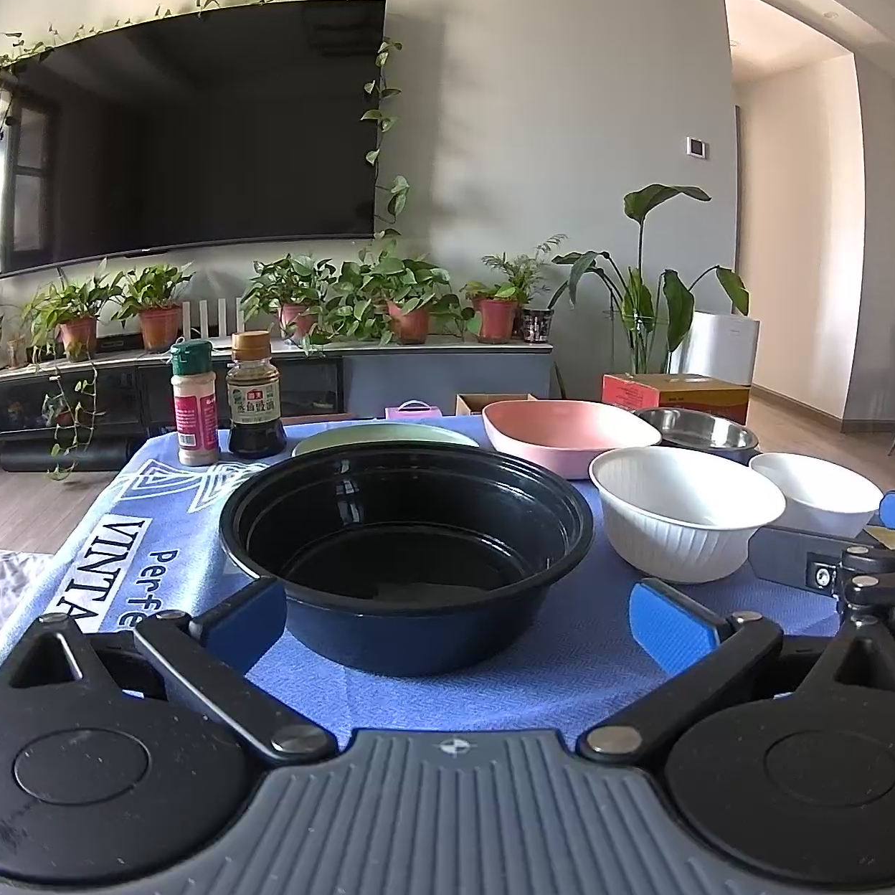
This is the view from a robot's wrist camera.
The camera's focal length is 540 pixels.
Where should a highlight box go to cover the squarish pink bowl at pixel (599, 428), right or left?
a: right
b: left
a
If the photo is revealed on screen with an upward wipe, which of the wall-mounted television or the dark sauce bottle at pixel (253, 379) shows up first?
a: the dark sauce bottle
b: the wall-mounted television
a
